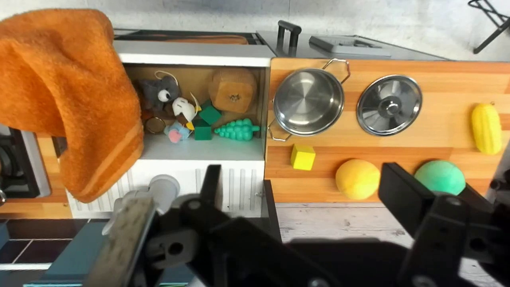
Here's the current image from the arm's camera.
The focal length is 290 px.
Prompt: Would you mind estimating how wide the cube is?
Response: 3.6 cm, roughly.

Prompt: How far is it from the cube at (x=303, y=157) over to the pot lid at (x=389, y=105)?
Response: Roughly 14.8 cm in a straight line.

